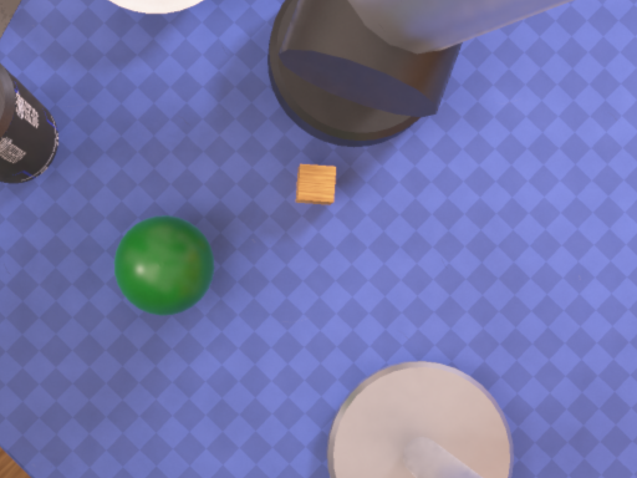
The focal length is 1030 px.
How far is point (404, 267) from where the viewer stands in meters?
0.621

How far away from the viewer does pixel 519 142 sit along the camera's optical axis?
63.1cm

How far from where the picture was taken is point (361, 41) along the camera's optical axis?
0.448 meters

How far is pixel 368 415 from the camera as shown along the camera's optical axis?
601mm

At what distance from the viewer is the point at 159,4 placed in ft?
1.954

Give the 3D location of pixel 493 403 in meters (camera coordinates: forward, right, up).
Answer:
(0.608, 0.102, -0.096)

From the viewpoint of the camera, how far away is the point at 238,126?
0.616 metres

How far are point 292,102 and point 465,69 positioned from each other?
116 millimetres

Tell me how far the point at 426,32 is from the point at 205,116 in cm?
22.7

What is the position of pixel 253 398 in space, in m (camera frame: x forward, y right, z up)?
(0.609, -0.039, -0.095)

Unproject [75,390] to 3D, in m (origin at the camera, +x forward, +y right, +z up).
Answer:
(0.600, -0.143, -0.089)

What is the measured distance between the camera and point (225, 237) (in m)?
0.612

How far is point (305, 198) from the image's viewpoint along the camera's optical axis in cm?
59.6

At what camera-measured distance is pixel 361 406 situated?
60.1 cm

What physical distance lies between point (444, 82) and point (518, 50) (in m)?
0.174
